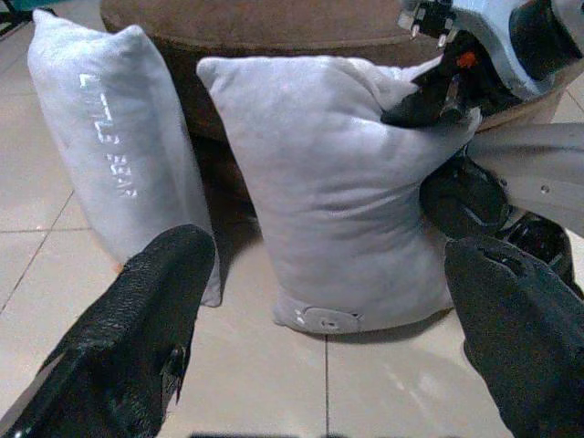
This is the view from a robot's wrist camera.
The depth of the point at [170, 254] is 3.1 inches.
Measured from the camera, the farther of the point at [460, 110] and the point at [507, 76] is the point at [460, 110].
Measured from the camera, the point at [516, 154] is 12.5 inches away.
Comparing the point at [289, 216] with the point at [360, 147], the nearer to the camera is the point at [360, 147].
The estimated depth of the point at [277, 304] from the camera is 22.1 inches.
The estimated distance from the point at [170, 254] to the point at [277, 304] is 19.7 inches.
